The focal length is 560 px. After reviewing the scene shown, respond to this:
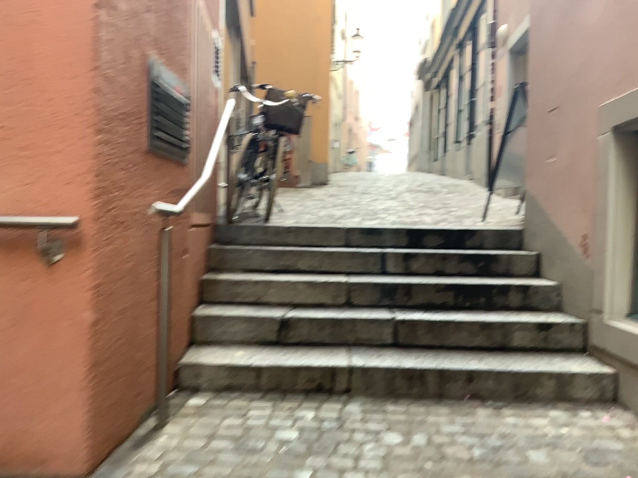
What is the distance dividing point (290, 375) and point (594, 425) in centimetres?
134

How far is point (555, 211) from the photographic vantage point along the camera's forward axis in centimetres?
333

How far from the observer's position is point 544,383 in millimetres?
2666

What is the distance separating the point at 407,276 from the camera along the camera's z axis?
3.55m

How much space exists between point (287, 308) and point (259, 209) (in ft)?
4.59

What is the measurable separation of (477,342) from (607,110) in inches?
52.5

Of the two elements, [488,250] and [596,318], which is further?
[488,250]

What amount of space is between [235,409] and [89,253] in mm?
981

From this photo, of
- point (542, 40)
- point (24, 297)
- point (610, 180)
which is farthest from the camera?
point (542, 40)

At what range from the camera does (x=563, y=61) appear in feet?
10.8

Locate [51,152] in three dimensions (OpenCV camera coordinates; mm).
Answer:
(-858, -278, 1769)

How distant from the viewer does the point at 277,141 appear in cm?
462

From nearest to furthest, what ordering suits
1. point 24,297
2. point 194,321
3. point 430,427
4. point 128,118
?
1. point 24,297
2. point 128,118
3. point 430,427
4. point 194,321

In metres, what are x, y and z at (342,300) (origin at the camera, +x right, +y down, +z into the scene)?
(0.14, 0.37, 3.33)

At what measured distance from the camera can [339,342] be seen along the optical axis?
9.85ft

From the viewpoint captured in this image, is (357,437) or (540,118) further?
(540,118)

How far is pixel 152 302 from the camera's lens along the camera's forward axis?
232cm

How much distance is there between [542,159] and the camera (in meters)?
3.57

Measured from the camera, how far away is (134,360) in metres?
2.14

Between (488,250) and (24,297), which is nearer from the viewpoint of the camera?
(24,297)

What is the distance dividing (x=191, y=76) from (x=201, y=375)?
5.03ft

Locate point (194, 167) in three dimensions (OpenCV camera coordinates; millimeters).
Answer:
(-708, -404, 3138)

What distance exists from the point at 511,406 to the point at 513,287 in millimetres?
1082
